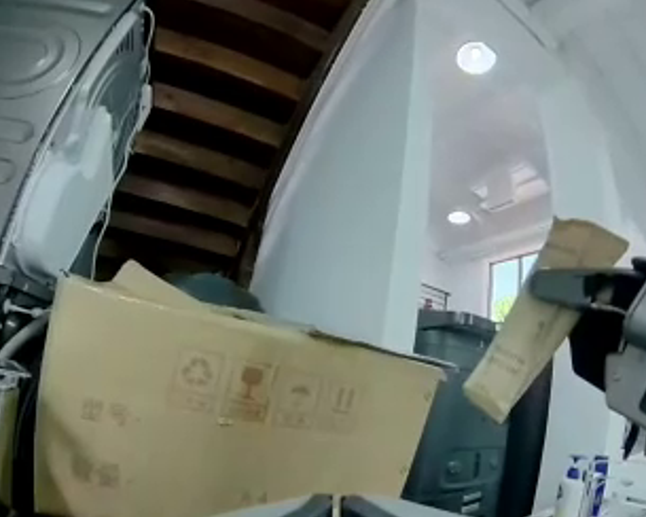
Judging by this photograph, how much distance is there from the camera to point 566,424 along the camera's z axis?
2.890 ft

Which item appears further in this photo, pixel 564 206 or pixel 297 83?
pixel 297 83

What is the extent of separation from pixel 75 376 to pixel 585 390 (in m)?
1.39

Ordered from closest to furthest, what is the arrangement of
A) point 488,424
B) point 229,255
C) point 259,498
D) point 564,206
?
1. point 259,498
2. point 488,424
3. point 564,206
4. point 229,255

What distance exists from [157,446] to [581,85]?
7.073ft

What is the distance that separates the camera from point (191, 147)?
1780 mm

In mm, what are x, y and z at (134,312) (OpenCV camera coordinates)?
(-201, 50, 312)

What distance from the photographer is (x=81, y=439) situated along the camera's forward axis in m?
0.27

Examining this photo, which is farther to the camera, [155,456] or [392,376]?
[392,376]

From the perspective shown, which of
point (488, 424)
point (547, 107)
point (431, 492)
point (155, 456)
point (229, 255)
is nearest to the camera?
point (155, 456)

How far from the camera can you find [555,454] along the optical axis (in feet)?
2.83

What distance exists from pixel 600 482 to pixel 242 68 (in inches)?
84.03

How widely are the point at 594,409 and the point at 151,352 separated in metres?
1.30

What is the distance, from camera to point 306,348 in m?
0.36

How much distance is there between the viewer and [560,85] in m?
1.41

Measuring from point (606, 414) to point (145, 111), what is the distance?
6.507 feet

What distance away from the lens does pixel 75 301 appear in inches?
11.69

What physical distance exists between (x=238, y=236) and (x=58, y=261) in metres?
1.54

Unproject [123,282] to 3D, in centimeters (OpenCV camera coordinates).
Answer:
(-49.1, 4.2, 72.8)

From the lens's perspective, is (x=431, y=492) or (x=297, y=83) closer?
(x=431, y=492)

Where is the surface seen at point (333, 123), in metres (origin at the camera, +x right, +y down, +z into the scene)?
(0.050, -0.681, 1.626)

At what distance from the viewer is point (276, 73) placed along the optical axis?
1.61 metres

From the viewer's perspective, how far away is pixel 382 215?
2.916 feet
